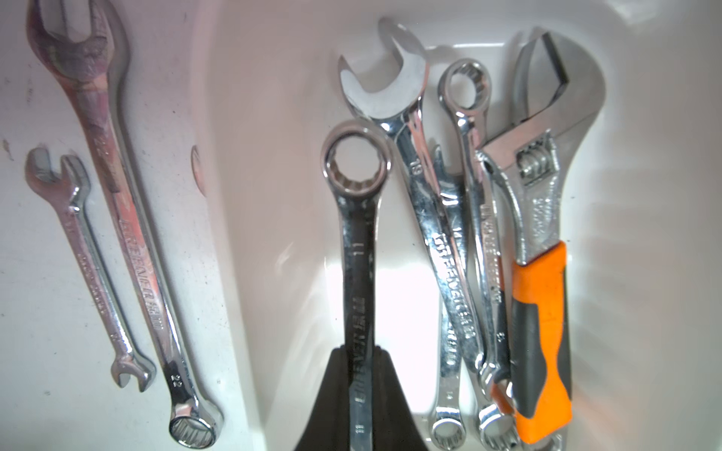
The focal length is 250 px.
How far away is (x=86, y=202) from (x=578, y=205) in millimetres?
269

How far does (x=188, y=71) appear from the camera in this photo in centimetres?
12.5

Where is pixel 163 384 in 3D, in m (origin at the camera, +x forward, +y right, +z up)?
(0.178, -0.140, -0.107)

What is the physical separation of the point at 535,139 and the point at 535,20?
4.5 centimetres

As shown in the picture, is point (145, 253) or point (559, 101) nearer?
point (559, 101)

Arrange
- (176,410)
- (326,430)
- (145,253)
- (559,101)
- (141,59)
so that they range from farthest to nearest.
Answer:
(176,410) > (145,253) > (141,59) > (559,101) > (326,430)

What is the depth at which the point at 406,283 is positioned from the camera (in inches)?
5.68

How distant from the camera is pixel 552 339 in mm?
123

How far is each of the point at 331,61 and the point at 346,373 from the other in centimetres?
12.0

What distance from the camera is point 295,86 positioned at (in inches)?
4.73

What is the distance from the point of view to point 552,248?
0.117 metres

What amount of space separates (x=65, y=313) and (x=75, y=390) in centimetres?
6.3

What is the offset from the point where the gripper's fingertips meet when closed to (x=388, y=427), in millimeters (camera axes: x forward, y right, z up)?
(-35, 6, 4)

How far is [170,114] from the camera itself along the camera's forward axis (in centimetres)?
13.1

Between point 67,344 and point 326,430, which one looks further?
point 67,344

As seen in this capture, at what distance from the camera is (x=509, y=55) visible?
0.110 m

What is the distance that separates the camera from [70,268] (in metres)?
0.159

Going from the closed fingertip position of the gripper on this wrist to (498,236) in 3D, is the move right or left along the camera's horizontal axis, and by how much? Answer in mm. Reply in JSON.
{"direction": "right", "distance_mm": 67}

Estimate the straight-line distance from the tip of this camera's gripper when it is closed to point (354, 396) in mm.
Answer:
12

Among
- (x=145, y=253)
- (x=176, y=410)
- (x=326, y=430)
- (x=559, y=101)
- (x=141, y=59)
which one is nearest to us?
(x=326, y=430)

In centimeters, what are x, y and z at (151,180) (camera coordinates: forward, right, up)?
(14.1, -11.7, 2.2)

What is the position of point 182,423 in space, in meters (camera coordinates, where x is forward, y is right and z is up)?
(0.174, -0.124, -0.130)

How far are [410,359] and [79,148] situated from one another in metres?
0.222

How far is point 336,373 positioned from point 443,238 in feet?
0.263

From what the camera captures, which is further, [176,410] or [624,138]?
[176,410]

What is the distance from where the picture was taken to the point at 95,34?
0.123 m

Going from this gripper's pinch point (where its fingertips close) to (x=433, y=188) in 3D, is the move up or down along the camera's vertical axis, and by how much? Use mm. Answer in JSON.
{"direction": "up", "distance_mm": 66}
